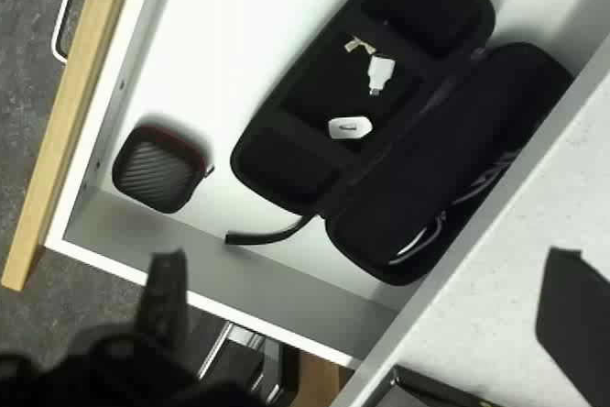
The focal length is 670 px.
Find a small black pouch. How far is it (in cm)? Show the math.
Location: (161, 169)
Edge pixels: (123, 145), (198, 185)
Size in the image = sqrt((198 - 123)^2 + (185 - 145)^2) = 85 px
Actual size ≈ 7.5 cm
Depth = focal length * actual size / size in the image = 670 * 7.5 / 85 = 59.1 cm
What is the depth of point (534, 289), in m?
0.46
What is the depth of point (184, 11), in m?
0.54
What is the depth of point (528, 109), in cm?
52.6
